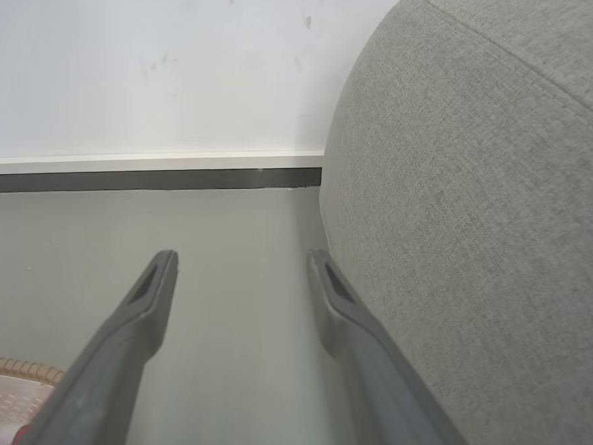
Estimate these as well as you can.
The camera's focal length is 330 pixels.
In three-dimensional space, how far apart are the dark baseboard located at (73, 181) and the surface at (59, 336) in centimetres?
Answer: Approx. 28.3 centimetres.
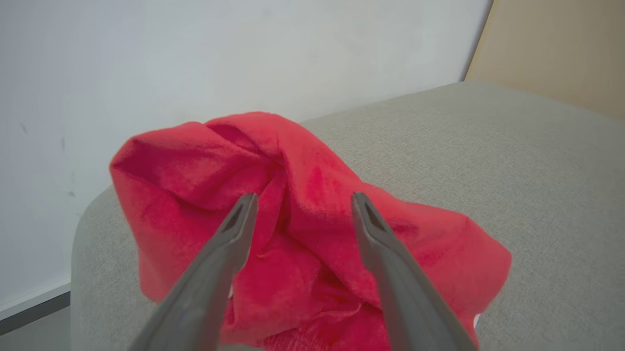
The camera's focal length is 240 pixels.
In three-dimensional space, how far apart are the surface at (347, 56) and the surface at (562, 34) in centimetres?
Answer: Approx. 56.4 centimetres.
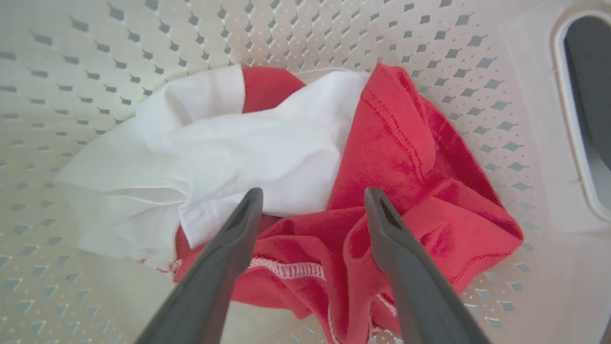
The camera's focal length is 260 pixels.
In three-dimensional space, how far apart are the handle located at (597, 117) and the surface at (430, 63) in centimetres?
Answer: Approx. 8.9 centimetres.
